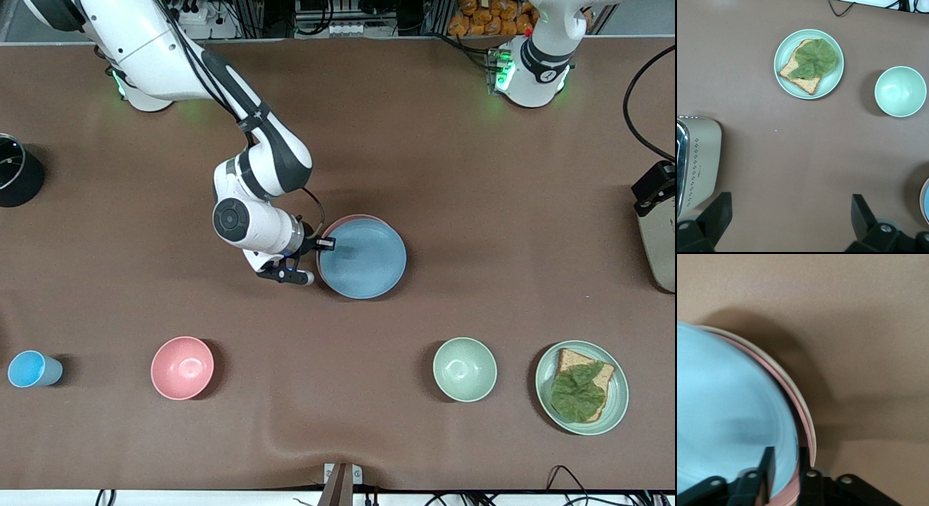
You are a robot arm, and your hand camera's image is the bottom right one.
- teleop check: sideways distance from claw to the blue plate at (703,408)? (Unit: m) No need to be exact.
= left by 0.08
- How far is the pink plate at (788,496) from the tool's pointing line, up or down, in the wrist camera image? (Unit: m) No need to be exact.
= down by 0.04
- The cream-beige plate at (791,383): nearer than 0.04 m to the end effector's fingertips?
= No.
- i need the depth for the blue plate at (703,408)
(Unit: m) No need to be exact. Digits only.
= 0.19
